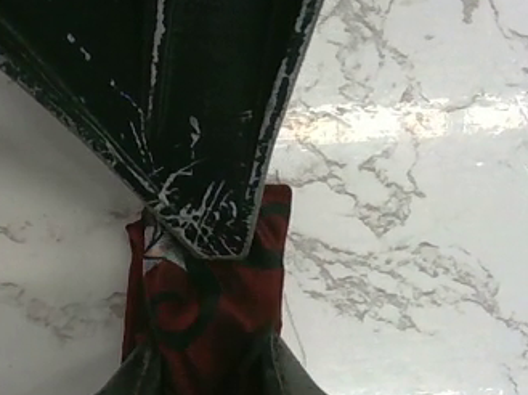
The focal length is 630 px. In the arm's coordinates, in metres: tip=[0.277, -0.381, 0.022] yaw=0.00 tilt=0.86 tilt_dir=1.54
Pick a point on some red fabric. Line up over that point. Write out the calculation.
Red fabric: at (204, 312)
Where the gripper would land: (212, 352)
Error right in the image ≈ -0.002 m
Error up in the image ≈ 0.011 m
Image right, in the arm's axes = (cos(yaw), sin(yaw)) = (cos(0.00), sin(0.00)) = (1.000, 0.000)
Image up, in the arm's axes = (-sin(yaw), cos(yaw)) = (0.000, 1.000)
Move = error right × image right + error up × image up = -0.002 × (1.000, 0.000) + 0.011 × (0.000, 1.000) = (-0.002, 0.011) m
New position = tip + move = (0.277, -0.381) + (-0.002, 0.011) = (0.275, -0.370) m
Length of the move = √((-0.002)² + 0.011²) = 0.011 m
Lined up before the move (within 0.02 m)? 0.011 < 0.02, so yes
